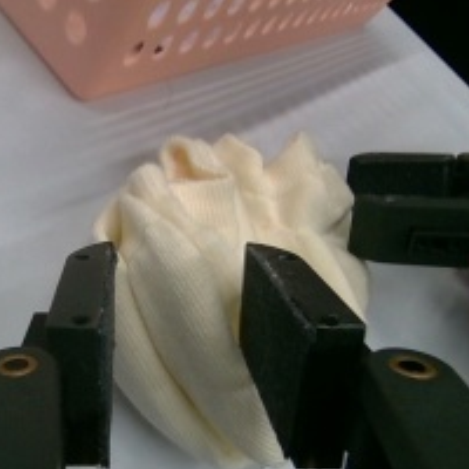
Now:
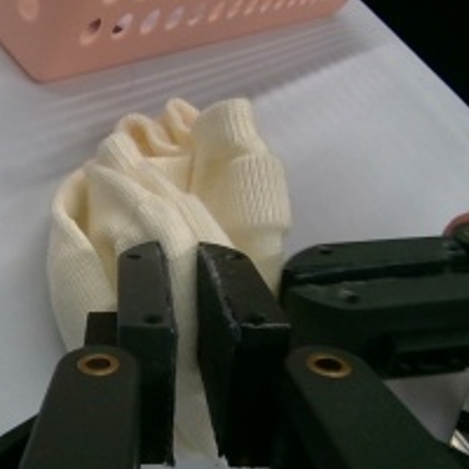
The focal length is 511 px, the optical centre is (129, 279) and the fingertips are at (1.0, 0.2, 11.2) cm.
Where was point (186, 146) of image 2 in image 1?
[229, 168]
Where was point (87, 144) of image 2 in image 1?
[127, 163]
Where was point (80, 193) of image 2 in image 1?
[117, 218]
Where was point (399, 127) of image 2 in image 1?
[429, 139]
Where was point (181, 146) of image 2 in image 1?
[224, 168]
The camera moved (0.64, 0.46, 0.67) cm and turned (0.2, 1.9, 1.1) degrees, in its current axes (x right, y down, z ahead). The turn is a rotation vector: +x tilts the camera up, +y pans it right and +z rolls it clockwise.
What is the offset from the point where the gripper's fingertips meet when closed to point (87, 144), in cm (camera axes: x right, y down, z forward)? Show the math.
Match in image 1: (127, 163)
Lens distortion: small
Without the rotation = (127, 163) rotated by (-0.2, -1.9, -1.1) degrees = (108, 165)
Disparity in x = 108 - 87 = 21 px
Pixels from centre = 108 - 129 = -21 px
Depth = (focal length · move right - pixels from centre · move ahead) / disparity = (511 · 0.64 - (-21) · 0.67) / 21 = (327.04 - (-14.07)) / 21 = 341.11 / 21 = 16.2 cm
Right of the camera = (x - centre x) · depth / focal length = (87 - 129) · 16.2 / 511 = -1.3 cm
Down from the camera = (y - centre y) · depth / focal length = (144 - 279) · 16.2 / 511 = -4.3 cm
Offset = (right, down, depth) - fingertips = (-1.3, -4.3, 16.2) - (1.0, 0.2, 11.2) = (-2.3, -4.5, 5.0) cm
Between the fingers? no
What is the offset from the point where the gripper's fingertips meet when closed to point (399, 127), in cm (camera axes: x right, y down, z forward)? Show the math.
Match in image 1: (429, 139)
Lens distortion: small
Without the rotation = (429, 139) rotated by (-0.2, -1.9, -1.1) degrees = (404, 138)
Disparity in y = 138 - 127 = 11 px
Pixels from centre = 138 - 279 = -141 px
Depth = (focal length · move down - pixels from centre · move ahead) / disparity = (511 · 0.46 - (-141) · 0.67) / 11 = (235.06 - (-94.47)) / 11 = 329.53 / 11 = 30.0 cm
Right of the camera ≈ 16.0 cm
Down from the camera ≈ -9.0 cm
Offset = (right, down, depth) - fingertips = (16.0, -9.0, 30.0) - (1.0, 0.2, 11.2) = (15.0, -9.2, 18.8) cm
Between the fingers? no
